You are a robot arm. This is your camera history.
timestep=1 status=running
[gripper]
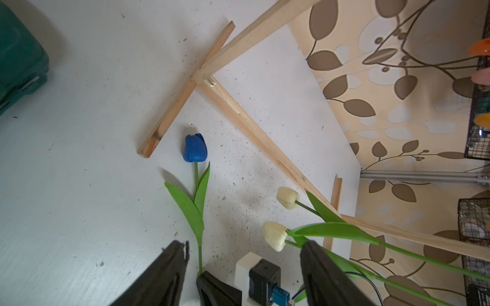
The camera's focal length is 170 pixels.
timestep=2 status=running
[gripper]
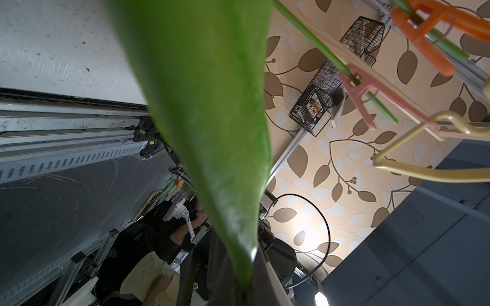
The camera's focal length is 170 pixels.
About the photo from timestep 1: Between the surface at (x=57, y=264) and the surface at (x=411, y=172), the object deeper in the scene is the surface at (x=411, y=172).
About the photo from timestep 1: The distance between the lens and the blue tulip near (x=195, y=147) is 25.7 cm.
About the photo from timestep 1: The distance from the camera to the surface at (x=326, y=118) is 62.1 cm.
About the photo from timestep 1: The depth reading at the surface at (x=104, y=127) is 20.5 cm.
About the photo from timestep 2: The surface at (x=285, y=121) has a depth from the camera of 78.5 cm.
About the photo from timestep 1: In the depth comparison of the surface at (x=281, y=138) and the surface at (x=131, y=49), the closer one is the surface at (x=131, y=49).
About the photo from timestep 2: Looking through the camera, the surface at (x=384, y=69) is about 69.0 cm away.
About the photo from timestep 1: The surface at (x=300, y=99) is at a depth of 50.7 cm.
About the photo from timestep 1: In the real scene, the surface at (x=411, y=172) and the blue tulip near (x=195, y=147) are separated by 98.6 cm, point to point.
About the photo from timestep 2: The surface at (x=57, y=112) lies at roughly 25.6 cm from the camera.
